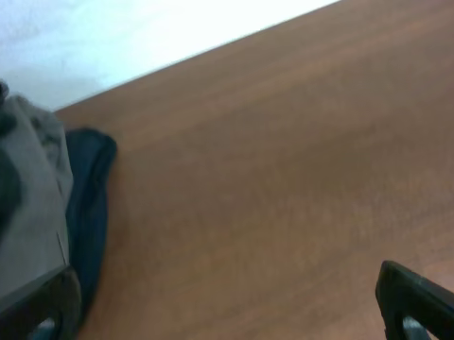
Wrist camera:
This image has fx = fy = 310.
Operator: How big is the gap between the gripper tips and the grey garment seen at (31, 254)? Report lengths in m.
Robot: Around 0.220 m, I'd say.
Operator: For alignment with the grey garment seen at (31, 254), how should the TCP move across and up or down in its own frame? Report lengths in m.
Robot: You'd move 0.159 m to the left and 0.095 m down.
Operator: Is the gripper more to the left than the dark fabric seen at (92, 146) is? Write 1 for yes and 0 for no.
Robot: 0
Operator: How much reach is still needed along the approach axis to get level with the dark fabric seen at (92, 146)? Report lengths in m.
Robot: That'd be 0.267 m.
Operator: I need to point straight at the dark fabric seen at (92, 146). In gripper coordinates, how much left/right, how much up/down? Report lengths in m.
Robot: To center the dark fabric seen at (92, 146) on the tool axis, the gripper moves 0.164 m to the left and 0.062 m down.
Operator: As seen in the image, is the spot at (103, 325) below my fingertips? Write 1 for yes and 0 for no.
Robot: 1.
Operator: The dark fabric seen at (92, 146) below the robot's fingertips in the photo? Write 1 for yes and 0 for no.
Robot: 0.
